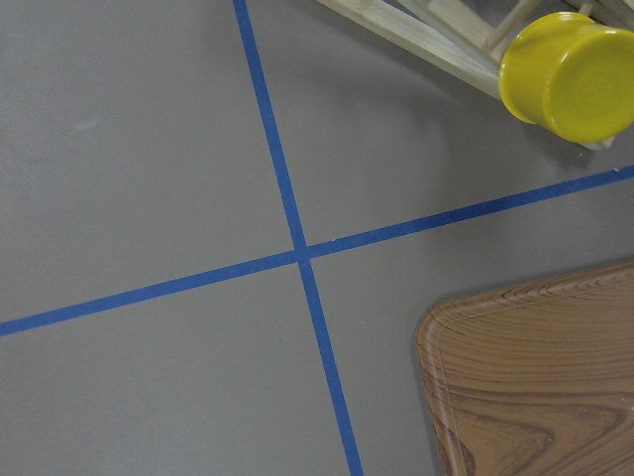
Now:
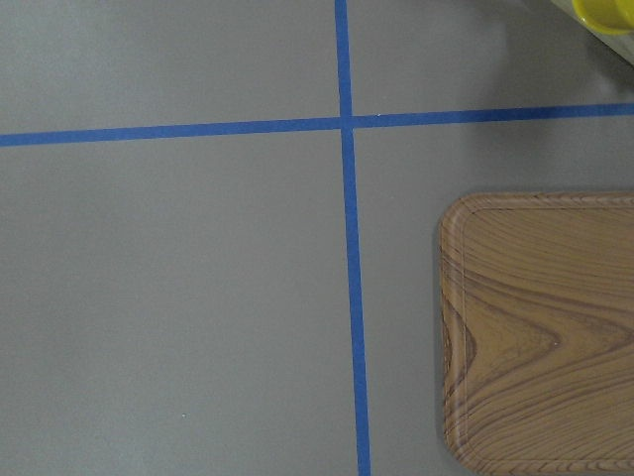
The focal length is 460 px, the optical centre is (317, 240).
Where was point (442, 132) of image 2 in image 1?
[399, 245]
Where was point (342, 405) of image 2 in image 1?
out of view
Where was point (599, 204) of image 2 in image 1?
[566, 293]
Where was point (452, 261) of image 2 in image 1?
[434, 379]
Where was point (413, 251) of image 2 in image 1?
[394, 371]
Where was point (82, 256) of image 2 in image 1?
[56, 446]
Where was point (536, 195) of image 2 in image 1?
[504, 296]
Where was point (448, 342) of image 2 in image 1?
[446, 459]
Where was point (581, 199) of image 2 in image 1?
[547, 291]
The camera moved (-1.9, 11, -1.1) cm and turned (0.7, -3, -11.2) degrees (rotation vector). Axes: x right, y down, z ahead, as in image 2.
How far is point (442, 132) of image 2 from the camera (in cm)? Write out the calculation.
Match in image 1: (399, 245)
Lens distortion: small
Corrected for the turn = (399, 245) rotated by (-0.7, 3, 11.2) degrees = (421, 269)
Shift in y = 269 − 132 = 137 px
Pixels from centre = 269 − 240 = 29 px
Depth = (focal length × move down − pixels from centre × move ahead) ÷ shift = (460 × 11 − 29 × (-1.1)) ÷ 137 = (5060 − (-31.9)) ÷ 137 = 5091.9 ÷ 137 = 37.2 cm
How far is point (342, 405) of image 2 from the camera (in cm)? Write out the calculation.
Match in image 1: out of view, so can't triangulate
Estimated depth ≈ 36.6 cm
